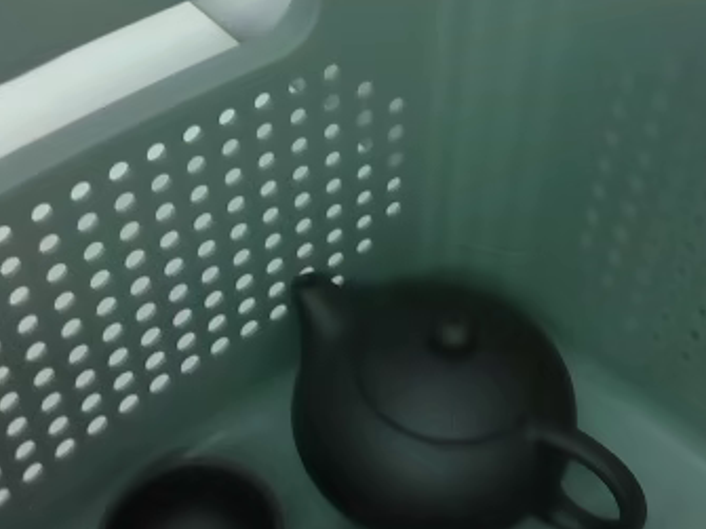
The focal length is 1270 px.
In camera coordinates, the black teapot at (433, 409) has a depth of 343 mm.
In this image, the depth of point (272, 428) is roughly 395 mm.
The vector from point (593, 180) to the black teapot at (433, 409) has a length of 80 mm.
Between point (209, 498) and point (692, 47), the one that lies farther from the camera is point (209, 498).
The image puts point (593, 180) at a depth of 358 mm.
